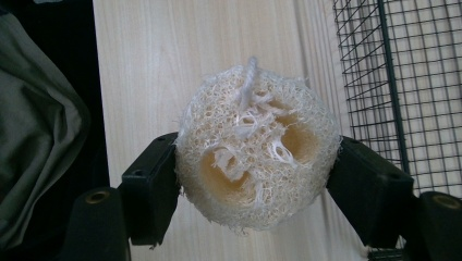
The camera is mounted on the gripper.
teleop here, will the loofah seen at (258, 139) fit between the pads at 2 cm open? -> no
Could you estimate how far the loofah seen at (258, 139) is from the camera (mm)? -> 70
